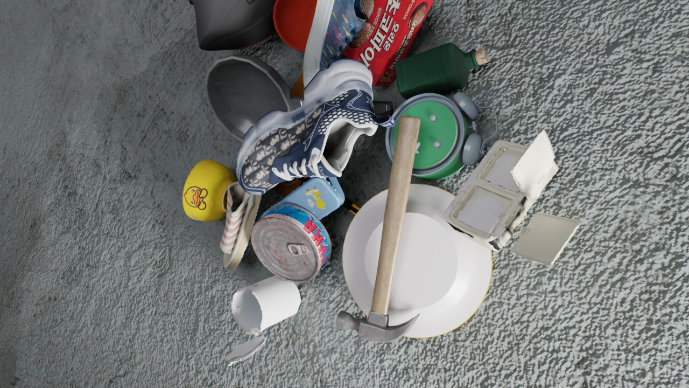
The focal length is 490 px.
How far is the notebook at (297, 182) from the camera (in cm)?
89.3
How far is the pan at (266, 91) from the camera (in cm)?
83.9
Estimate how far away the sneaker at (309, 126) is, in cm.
72.3
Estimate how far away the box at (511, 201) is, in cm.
62.1
